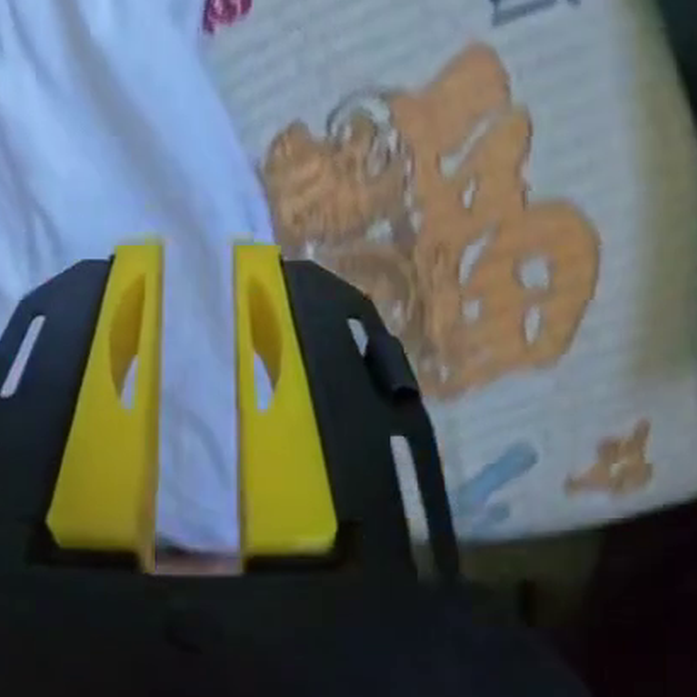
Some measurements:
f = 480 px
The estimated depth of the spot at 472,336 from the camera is 23.0cm.
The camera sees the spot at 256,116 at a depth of 20.6cm.
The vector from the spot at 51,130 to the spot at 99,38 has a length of 6.7cm.
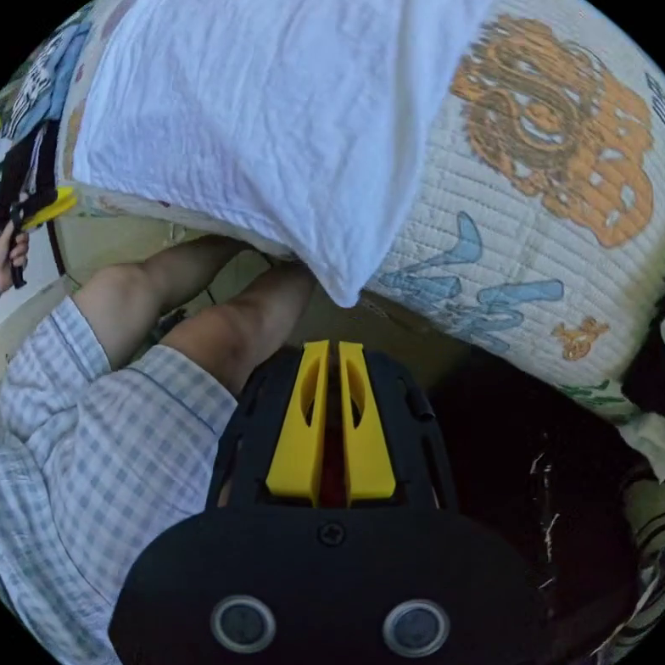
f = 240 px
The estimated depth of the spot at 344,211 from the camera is 14.4cm.
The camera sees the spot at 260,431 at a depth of 7.1cm.
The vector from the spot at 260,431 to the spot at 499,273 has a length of 16.3cm.
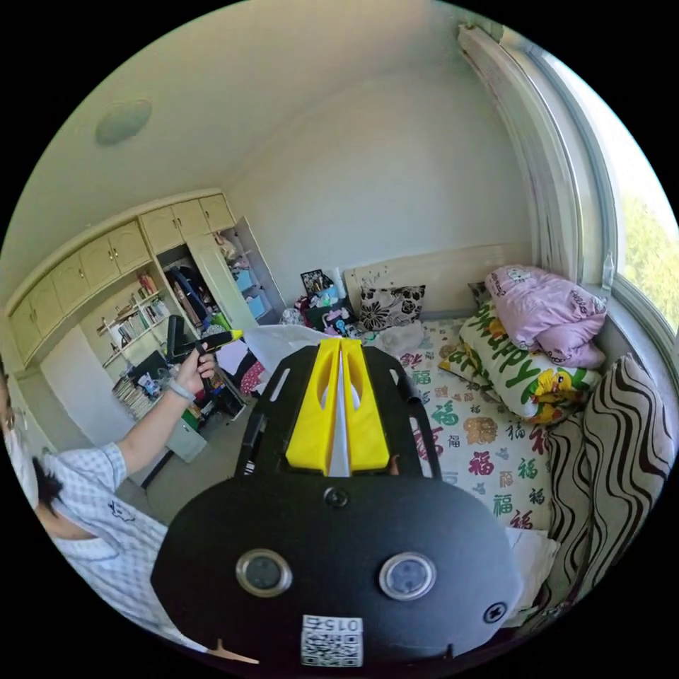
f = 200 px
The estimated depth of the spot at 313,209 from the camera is 172.2cm.
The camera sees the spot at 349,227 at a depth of 169.7cm.
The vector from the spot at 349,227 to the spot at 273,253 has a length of 106.1cm.
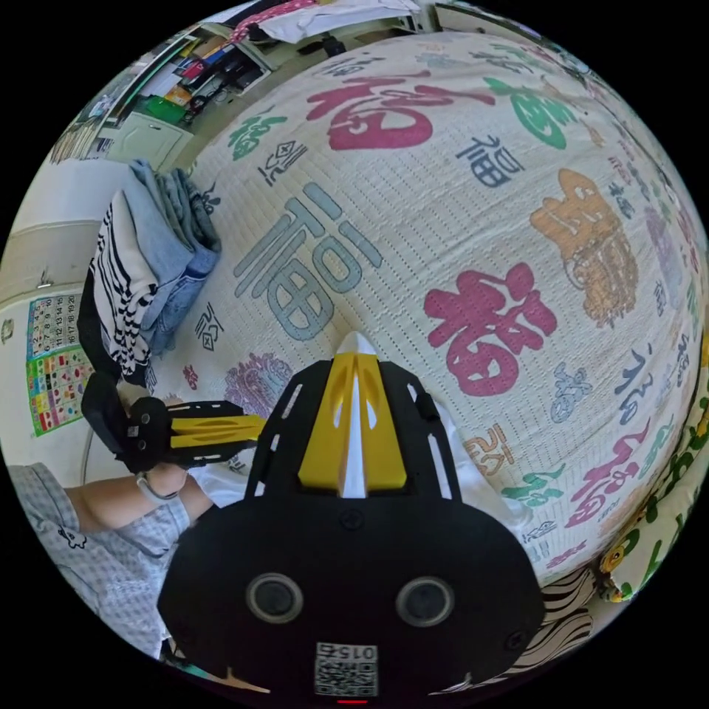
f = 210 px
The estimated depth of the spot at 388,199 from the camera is 14.9cm.
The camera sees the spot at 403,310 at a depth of 16.9cm.
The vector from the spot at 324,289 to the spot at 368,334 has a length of 5.9cm.
